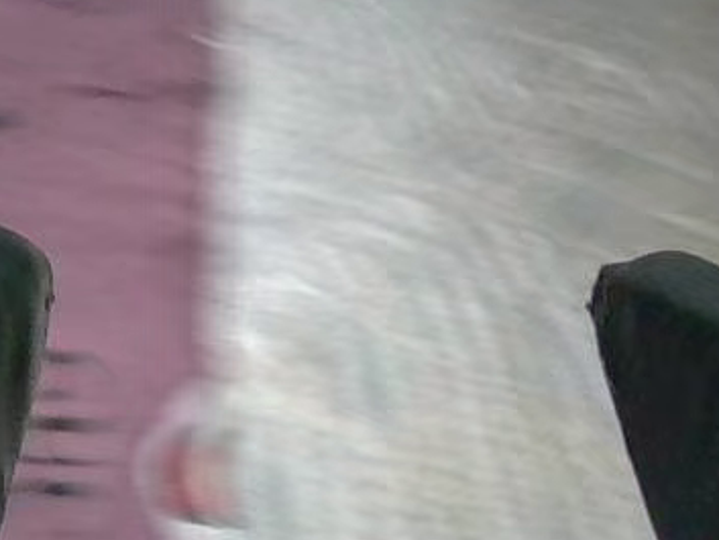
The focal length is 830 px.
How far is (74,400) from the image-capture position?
50.5 centimetres

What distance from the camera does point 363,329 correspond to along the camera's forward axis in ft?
2.065

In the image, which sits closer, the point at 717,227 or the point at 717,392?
the point at 717,392

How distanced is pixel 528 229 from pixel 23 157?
44.7cm

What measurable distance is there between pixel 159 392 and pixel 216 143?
0.333 m

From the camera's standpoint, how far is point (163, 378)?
52.4cm

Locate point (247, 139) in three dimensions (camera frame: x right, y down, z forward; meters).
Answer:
(-0.111, -0.127, 0.807)

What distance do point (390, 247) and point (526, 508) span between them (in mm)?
254

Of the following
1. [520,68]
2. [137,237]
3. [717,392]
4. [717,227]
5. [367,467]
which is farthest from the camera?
[520,68]

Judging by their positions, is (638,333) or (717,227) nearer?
(638,333)

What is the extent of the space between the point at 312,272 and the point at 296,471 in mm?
191

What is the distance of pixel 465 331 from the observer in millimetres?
644

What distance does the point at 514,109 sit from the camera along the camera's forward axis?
920mm

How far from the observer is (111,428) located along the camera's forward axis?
493 mm

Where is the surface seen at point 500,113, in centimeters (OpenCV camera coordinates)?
(14.7, -16.8, 91.2)

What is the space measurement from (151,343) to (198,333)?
0.032 meters

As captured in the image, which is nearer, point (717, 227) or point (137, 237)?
point (137, 237)

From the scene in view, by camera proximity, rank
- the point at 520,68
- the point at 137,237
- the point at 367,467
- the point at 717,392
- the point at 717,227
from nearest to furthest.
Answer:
1. the point at 717,392
2. the point at 367,467
3. the point at 137,237
4. the point at 717,227
5. the point at 520,68

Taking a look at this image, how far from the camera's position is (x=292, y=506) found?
0.505 metres

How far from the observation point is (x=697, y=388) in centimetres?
8.6

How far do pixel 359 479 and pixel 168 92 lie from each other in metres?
0.452

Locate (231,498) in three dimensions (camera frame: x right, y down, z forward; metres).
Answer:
(-0.075, 0.131, 0.479)

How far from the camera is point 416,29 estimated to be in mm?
1050
